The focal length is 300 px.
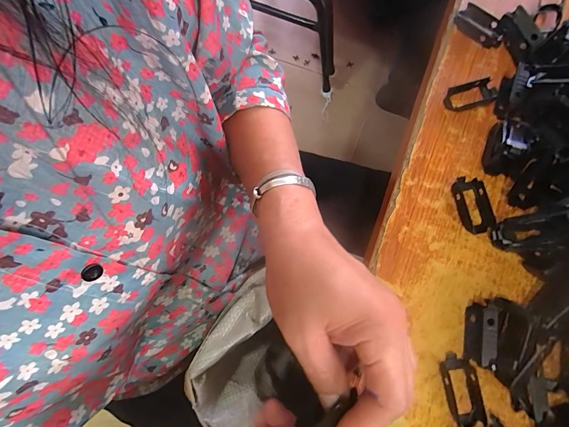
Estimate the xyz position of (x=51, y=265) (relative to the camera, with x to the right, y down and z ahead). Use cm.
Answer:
(-13.2, 2.9, 17.1)

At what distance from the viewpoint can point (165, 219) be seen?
225mm

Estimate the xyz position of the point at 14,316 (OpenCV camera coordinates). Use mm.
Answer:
(-149, 57, 166)

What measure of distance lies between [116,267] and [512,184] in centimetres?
33.2

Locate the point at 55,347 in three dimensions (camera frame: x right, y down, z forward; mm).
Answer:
(-143, 84, 187)

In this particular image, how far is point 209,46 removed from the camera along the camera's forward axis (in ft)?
0.682

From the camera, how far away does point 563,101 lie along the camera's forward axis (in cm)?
22.9

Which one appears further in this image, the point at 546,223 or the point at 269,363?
the point at 269,363

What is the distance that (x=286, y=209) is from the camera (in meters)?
0.199

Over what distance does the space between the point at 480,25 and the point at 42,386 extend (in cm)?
47.0

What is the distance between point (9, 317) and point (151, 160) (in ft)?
0.383

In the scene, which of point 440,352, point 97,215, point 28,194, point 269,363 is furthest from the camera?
point 269,363

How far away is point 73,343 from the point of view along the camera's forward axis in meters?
0.195

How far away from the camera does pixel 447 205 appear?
0.267 m

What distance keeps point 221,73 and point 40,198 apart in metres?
0.151

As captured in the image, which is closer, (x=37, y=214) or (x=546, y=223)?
(x=37, y=214)

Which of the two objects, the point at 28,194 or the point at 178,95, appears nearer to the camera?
the point at 28,194

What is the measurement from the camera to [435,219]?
0.264 m

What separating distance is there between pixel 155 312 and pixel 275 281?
17.8 cm

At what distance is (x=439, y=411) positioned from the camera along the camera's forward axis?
0.233 meters

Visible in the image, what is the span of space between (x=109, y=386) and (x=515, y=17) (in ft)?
1.645

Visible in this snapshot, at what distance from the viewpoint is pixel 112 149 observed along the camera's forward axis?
17.3 cm

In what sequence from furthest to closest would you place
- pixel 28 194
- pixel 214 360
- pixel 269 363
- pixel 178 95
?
pixel 269 363
pixel 214 360
pixel 178 95
pixel 28 194
